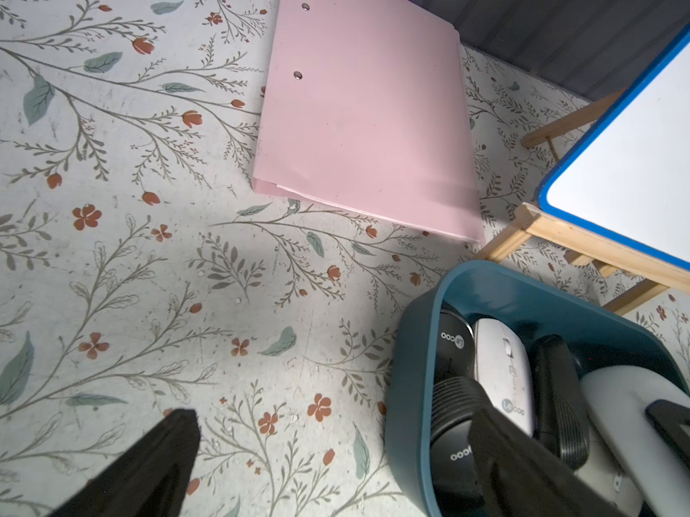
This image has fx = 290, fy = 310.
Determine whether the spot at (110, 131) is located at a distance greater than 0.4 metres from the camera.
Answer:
No.
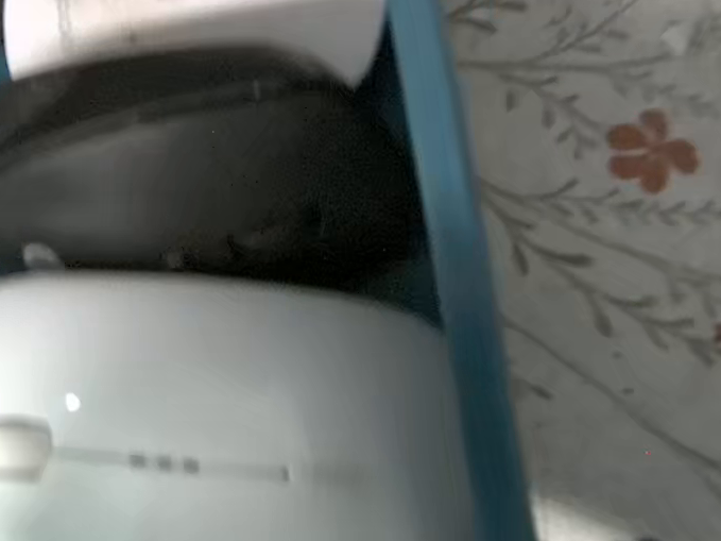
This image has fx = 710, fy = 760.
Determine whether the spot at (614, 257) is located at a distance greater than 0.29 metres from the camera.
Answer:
No.
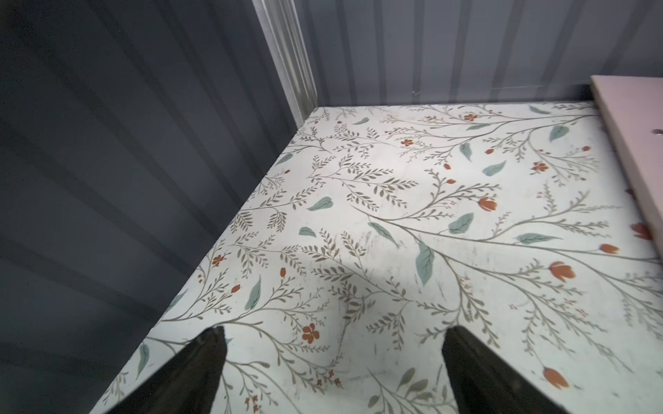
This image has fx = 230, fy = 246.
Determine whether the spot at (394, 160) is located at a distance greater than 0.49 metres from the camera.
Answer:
No.
